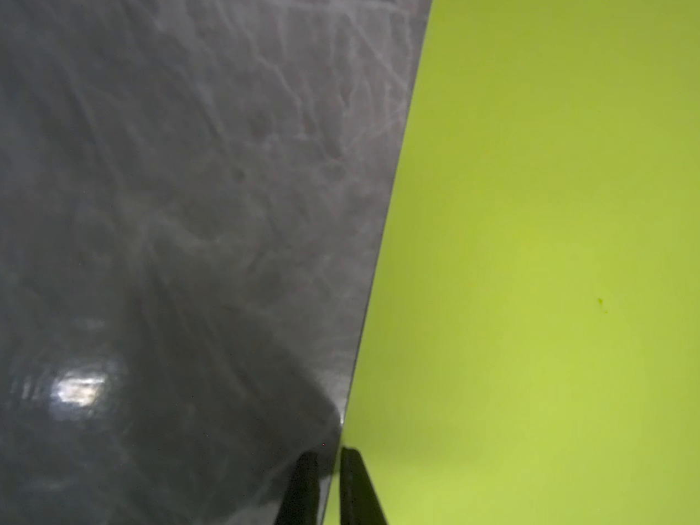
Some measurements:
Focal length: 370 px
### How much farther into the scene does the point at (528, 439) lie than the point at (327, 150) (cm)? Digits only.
3.0

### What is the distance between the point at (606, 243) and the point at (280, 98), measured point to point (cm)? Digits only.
10.0

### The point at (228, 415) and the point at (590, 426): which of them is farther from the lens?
point at (590, 426)

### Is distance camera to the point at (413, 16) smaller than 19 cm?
Yes

